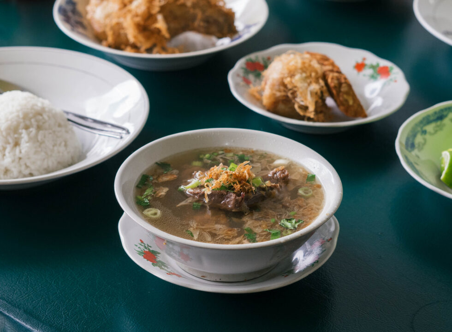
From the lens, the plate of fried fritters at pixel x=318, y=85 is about 67 cm away.
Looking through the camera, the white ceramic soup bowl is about 45 cm away.
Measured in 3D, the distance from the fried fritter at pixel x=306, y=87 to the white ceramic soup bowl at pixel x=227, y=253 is 26 cm.
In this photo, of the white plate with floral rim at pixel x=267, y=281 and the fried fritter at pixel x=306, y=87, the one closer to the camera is the white plate with floral rim.
